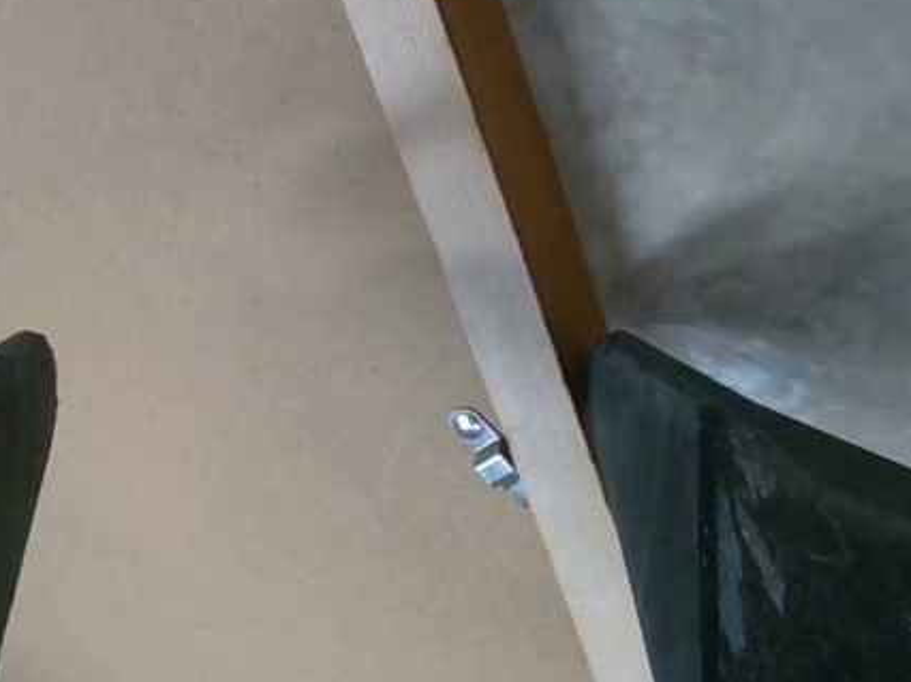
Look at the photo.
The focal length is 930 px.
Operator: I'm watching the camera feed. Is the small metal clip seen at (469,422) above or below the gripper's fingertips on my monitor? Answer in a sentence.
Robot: The small metal clip seen at (469,422) appears below the gripper's fingertips in the image.
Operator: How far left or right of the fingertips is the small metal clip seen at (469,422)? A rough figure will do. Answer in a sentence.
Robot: The lateral shift required before the jaws line up with the small metal clip seen at (469,422) is 3 cm right.
